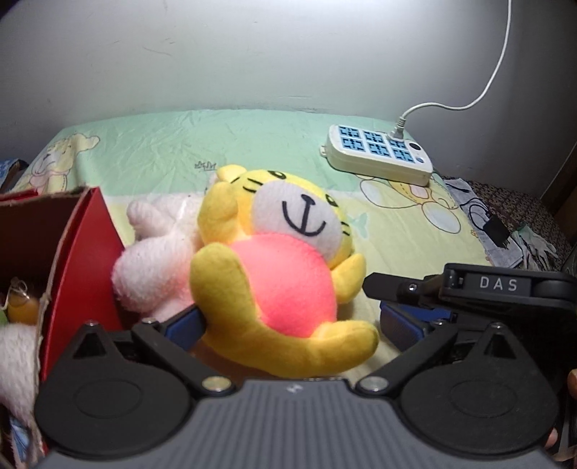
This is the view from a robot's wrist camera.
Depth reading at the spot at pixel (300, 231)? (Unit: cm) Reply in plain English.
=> Its depth is about 18.4 cm.
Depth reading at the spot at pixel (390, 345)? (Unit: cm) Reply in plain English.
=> Its depth is about 21.9 cm.
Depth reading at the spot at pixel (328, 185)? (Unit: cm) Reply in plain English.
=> Its depth is about 35.1 cm.
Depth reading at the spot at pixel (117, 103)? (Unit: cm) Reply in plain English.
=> Its depth is about 39.9 cm.
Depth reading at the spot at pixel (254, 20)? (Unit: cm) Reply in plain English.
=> Its depth is about 34.4 cm.
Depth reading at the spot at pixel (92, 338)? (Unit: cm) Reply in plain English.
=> Its depth is about 7.1 cm.
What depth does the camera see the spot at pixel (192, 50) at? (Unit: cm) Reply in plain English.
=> Looks like 36.5 cm.
